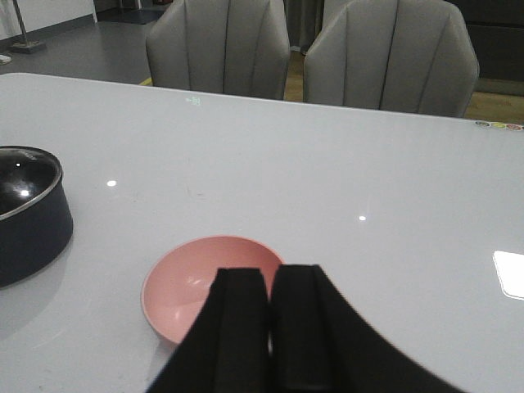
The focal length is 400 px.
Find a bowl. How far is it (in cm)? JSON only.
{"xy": [175, 288], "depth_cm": 39.8}
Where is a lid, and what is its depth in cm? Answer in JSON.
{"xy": [29, 169], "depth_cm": 50.0}
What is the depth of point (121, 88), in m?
0.993
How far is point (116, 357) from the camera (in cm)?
37.2
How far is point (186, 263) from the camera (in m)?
0.405
